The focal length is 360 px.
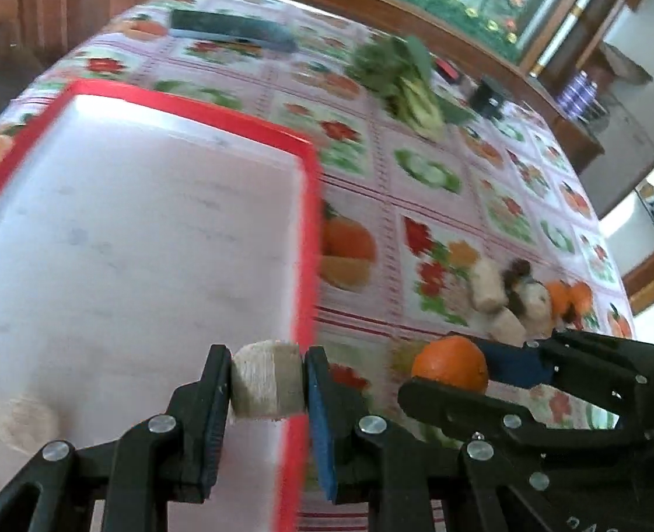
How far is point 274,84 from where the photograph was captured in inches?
13.19

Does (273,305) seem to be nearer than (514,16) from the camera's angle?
Yes

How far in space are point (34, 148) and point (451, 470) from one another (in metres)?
0.27

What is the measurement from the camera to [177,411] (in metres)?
0.08

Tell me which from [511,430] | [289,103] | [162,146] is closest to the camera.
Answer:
[511,430]

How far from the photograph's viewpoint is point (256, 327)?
191mm

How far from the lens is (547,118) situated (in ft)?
4.07

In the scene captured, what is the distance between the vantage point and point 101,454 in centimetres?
6.2

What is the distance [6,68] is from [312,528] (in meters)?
1.12

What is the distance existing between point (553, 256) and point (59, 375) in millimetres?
494

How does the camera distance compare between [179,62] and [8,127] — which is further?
[179,62]

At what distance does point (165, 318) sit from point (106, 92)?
0.18 metres

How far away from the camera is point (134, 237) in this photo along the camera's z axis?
185mm

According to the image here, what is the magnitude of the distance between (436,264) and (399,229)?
0.137 feet

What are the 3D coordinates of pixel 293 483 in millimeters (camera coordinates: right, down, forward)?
(-11, 92, 132)

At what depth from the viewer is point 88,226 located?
0.17 metres

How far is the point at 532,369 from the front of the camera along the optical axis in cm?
15.5

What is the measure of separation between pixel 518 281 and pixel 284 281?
0.23 m

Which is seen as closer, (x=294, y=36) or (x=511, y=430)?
(x=511, y=430)

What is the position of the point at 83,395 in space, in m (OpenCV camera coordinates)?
(-0.111, 0.062, 0.132)

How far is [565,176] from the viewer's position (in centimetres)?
55.7

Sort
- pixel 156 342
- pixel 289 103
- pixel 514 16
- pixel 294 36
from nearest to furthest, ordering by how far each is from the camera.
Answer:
1. pixel 156 342
2. pixel 289 103
3. pixel 294 36
4. pixel 514 16

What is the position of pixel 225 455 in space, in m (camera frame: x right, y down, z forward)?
(-0.045, 0.090, 0.148)
